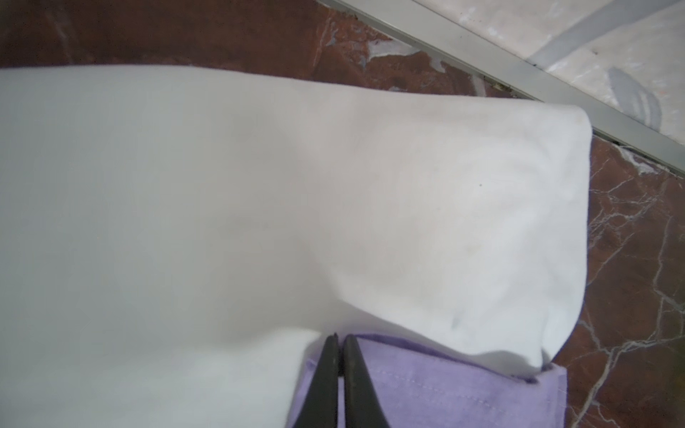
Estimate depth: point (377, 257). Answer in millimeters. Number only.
99

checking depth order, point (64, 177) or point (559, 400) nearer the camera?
point (64, 177)

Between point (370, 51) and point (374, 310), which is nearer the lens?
point (374, 310)

